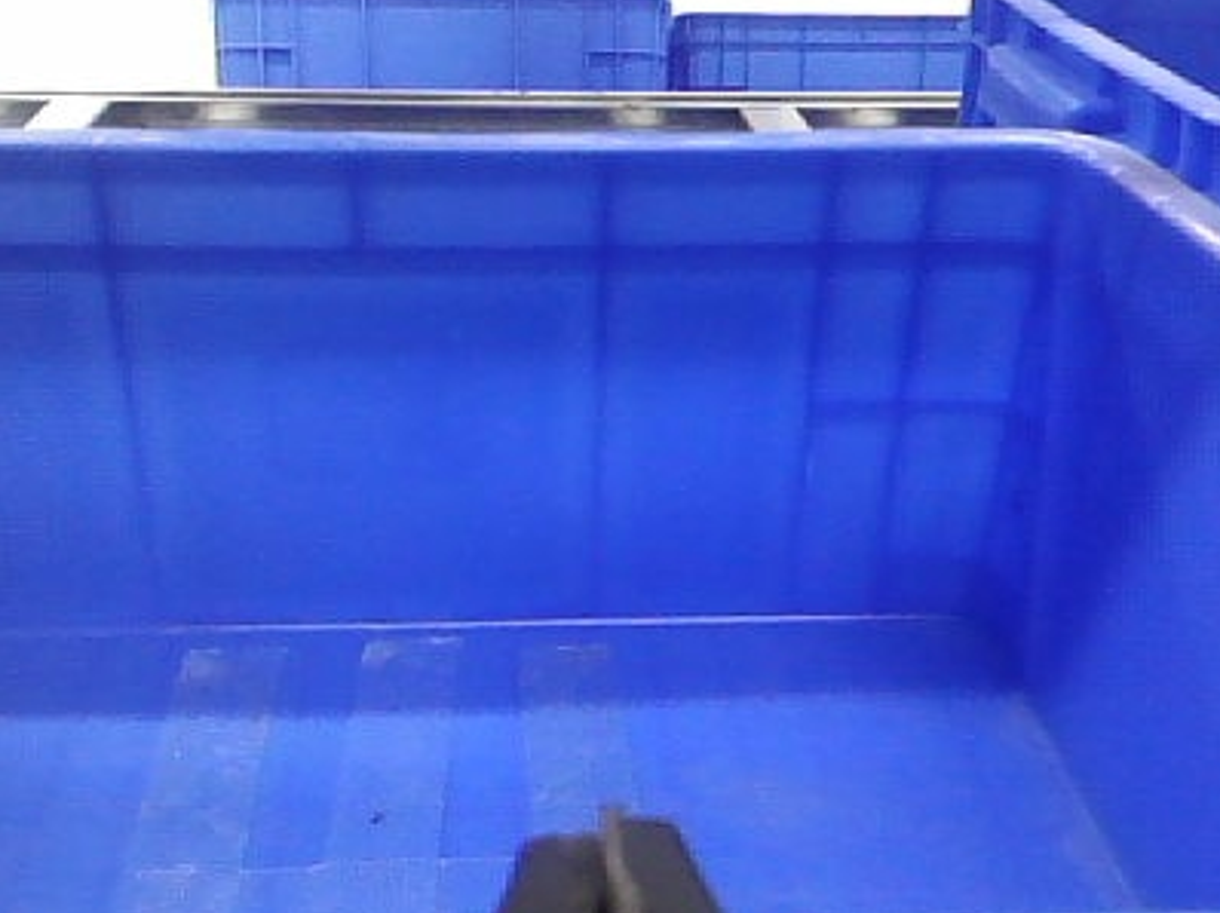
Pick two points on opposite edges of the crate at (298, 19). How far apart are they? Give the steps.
True span ≈ 43.1 cm
Edges: (215, 20), (665, 27)
Apparent span = sqrt((665 - 215)^2 + (27 - 20)^2) = 450 px
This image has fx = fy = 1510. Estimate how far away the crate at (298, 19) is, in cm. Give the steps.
Depth = focal length * true span / apparent span = 1510 * 43.1 / 450 = 144.6 cm
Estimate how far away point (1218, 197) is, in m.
0.467
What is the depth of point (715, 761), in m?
0.435
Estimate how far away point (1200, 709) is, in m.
0.358
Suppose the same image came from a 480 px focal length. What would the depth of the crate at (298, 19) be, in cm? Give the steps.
Depth = focal length * true span / apparent span = 480 * 43.1 / 450 = 46.0 cm
